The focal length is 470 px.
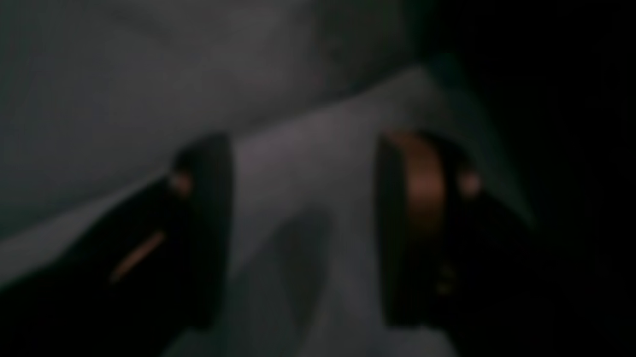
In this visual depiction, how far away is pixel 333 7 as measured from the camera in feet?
0.42

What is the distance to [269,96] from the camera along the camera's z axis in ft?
0.43

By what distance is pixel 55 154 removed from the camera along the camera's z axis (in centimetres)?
12.7

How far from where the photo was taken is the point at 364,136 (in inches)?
5.24

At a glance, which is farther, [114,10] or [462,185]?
[114,10]

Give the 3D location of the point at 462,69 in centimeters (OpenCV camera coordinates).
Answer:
(4.1, -3.1, 13.3)

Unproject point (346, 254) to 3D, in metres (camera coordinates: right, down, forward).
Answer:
(0.009, 0.023, 0.136)

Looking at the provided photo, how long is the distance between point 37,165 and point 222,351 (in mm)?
74

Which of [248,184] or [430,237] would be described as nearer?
[430,237]

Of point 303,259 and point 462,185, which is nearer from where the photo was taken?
point 462,185

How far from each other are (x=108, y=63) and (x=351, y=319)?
0.10 metres

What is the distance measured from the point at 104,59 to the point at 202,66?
0.03 metres

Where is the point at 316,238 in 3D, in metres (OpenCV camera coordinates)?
(0.000, 0.018, 0.135)

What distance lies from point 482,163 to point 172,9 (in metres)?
0.10

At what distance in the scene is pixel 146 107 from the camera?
128 mm

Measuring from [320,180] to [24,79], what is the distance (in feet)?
0.28

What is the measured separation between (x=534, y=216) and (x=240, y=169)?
0.09 metres

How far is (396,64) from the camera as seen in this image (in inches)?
5.19

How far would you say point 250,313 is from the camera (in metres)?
0.14

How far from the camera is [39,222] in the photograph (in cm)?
12.9

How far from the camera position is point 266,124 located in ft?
0.43
